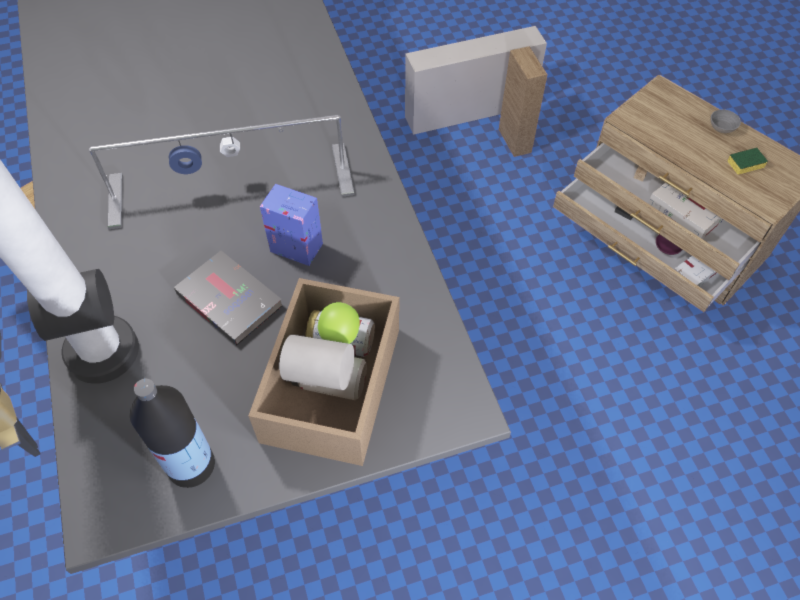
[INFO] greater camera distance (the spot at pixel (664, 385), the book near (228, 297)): the spot at pixel (664, 385)
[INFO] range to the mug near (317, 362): 1.35m
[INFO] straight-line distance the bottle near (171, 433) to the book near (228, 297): 0.44m
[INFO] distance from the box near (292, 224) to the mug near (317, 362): 0.34m
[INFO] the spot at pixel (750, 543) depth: 2.23m
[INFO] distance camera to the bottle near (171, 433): 1.21m
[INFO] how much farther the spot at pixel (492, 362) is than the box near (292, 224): 0.99m
